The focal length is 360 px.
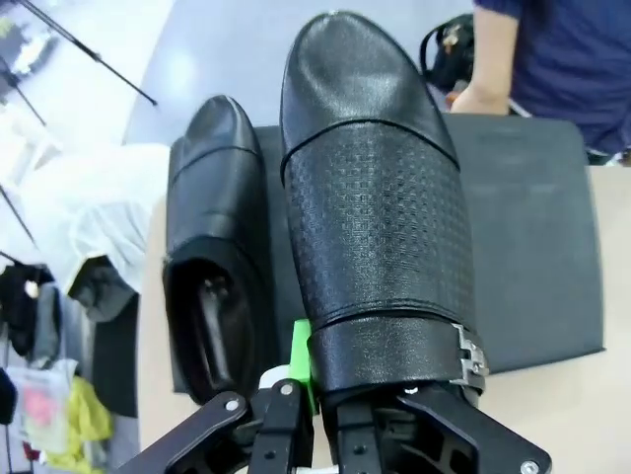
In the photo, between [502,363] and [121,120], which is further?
[121,120]

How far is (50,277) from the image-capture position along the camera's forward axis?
1302 millimetres

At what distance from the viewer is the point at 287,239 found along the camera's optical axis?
1.036ft

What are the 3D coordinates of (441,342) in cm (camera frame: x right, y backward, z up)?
(3.8, -10.4, -3.1)

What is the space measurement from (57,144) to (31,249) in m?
0.650

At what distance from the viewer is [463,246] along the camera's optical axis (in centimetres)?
12.5

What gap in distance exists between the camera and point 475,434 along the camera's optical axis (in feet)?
0.252

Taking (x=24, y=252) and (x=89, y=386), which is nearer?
(x=89, y=386)

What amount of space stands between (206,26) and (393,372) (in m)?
2.483

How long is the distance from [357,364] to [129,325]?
1.014 m

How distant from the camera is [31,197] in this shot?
673mm

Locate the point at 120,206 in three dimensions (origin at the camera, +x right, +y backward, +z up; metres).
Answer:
(-0.437, -0.708, 0.079)

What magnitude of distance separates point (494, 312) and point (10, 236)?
91.90 inches

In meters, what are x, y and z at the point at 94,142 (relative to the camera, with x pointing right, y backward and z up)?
(-1.268, -1.695, 0.565)

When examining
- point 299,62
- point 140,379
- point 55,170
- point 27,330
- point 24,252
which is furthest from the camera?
point 24,252

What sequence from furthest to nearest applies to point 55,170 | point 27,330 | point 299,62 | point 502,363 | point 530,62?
point 27,330 → point 55,170 → point 530,62 → point 502,363 → point 299,62

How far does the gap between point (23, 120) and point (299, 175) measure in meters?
2.645

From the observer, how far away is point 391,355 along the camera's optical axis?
3.91 inches

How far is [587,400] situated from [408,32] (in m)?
2.066

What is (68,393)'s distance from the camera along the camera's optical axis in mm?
1070

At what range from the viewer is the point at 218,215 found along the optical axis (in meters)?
0.248

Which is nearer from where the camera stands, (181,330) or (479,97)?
(181,330)

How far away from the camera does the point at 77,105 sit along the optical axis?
1.834 m
